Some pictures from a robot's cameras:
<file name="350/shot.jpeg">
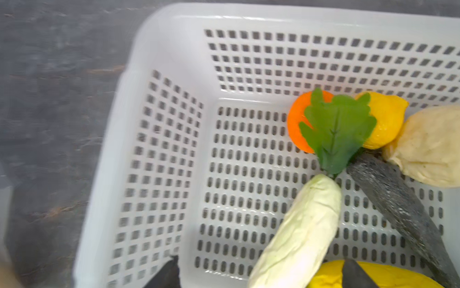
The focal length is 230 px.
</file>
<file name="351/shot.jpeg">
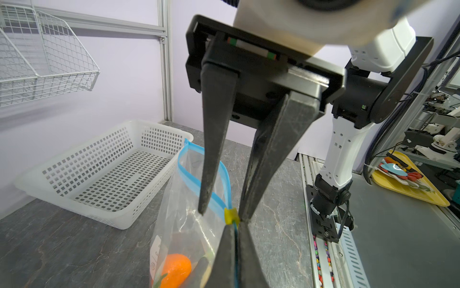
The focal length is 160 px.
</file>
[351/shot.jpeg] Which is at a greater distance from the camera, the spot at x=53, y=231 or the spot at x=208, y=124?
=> The spot at x=53, y=231.
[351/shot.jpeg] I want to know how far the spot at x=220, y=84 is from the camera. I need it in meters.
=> 0.087m.
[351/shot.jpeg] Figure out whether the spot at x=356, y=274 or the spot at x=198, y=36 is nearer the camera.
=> The spot at x=198, y=36.
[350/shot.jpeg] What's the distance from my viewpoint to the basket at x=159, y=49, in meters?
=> 0.203m.
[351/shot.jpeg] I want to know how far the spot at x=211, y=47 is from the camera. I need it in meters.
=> 0.089m.
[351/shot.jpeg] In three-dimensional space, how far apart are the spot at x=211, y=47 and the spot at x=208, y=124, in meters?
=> 0.040m.
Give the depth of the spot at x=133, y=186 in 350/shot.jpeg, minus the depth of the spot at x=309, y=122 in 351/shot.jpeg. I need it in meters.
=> 0.103m.
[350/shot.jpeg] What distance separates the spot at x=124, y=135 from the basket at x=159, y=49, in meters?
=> 0.074m.
